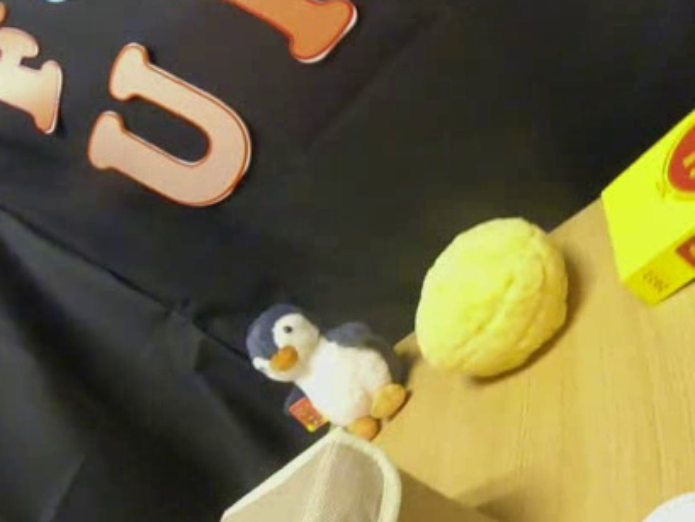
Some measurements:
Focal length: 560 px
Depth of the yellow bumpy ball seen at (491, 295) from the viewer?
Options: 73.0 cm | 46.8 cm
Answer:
46.8 cm
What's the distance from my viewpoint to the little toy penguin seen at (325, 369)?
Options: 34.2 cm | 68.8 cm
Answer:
68.8 cm
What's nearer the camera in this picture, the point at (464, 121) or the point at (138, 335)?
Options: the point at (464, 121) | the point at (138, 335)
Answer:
the point at (464, 121)
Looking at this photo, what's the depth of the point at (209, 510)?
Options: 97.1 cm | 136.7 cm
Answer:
97.1 cm
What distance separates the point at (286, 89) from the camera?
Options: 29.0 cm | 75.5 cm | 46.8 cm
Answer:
75.5 cm
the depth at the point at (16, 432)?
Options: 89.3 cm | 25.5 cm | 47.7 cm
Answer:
89.3 cm
